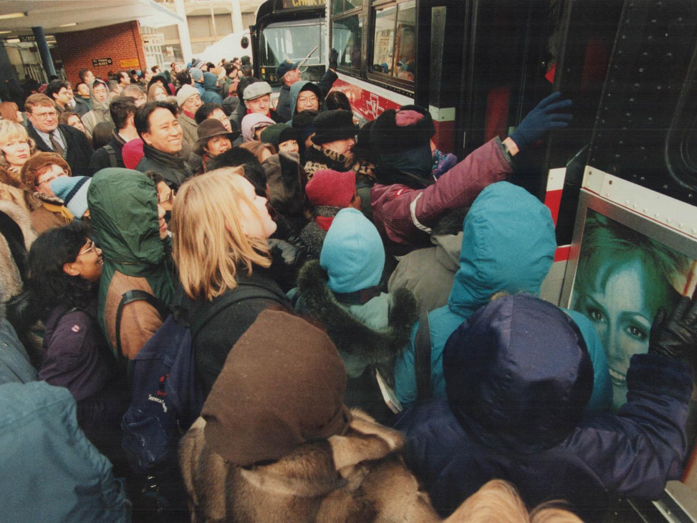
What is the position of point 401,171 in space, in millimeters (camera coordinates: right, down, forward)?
(271, -459, 2211)

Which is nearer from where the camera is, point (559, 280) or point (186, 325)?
point (186, 325)

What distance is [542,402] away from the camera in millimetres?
1029

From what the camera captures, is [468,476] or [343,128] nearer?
[468,476]

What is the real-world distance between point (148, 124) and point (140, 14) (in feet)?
56.5

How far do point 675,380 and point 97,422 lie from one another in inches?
85.2

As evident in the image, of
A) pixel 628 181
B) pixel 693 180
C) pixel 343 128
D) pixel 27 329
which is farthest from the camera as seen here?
pixel 343 128

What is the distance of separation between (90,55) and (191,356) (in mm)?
22852

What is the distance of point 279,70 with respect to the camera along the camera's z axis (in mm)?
8075

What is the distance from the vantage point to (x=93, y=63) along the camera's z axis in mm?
19263

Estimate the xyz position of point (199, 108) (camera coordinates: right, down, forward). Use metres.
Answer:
(-1.59, -1.63, 4.60)

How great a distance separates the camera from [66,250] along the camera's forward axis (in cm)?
196

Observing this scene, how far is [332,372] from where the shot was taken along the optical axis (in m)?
1.05

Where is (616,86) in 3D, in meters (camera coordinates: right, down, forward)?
(0.91, -0.59, 1.48)

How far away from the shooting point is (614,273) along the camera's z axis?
1.61 meters

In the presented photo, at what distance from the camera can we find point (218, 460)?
115 cm

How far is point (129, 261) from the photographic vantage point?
194 centimetres

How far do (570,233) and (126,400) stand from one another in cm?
214

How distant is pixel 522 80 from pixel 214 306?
203 cm

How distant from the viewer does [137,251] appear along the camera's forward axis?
194 centimetres

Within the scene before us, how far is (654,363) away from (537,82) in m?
1.65

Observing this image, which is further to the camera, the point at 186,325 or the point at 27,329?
the point at 27,329

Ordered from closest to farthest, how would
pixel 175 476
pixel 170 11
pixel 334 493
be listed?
pixel 334 493
pixel 175 476
pixel 170 11
